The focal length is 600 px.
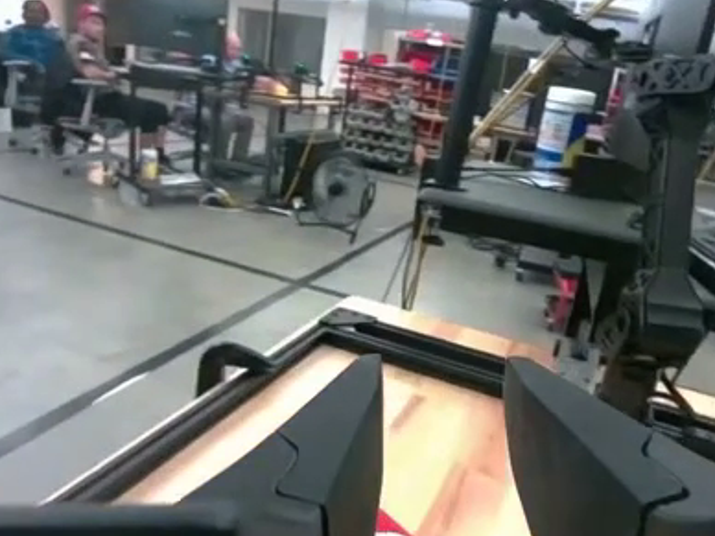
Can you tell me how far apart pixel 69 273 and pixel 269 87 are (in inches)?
90.66

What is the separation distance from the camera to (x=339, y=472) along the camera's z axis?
0.064m

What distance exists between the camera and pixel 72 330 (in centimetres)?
250.8

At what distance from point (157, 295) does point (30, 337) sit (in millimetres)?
641

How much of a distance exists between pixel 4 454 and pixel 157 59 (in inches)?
125.84

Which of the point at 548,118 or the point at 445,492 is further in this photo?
the point at 548,118

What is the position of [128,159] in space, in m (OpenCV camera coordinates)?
(-1.682, -0.799, 4.503)

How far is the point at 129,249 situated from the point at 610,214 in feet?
9.791

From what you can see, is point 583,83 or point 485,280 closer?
point 583,83

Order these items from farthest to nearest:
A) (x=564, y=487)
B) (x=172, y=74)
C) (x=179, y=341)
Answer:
(x=172, y=74)
(x=179, y=341)
(x=564, y=487)

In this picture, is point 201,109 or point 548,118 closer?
point 548,118

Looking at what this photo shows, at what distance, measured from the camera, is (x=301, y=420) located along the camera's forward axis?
78mm

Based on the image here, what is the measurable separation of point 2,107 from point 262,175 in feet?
7.462

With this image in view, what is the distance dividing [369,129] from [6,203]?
101.59 inches

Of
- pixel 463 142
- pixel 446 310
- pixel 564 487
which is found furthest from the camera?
pixel 446 310

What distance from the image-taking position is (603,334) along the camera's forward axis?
0.643m

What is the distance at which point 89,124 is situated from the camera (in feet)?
15.163

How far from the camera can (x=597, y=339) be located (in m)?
0.651

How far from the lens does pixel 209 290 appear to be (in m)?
3.075

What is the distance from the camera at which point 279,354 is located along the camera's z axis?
68.7 centimetres

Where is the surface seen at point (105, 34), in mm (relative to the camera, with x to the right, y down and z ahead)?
(-1838, -1716, 4496)

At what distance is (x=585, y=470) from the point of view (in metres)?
0.069

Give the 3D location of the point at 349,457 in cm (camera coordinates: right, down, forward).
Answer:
(-0.1, 2.2, 6.8)
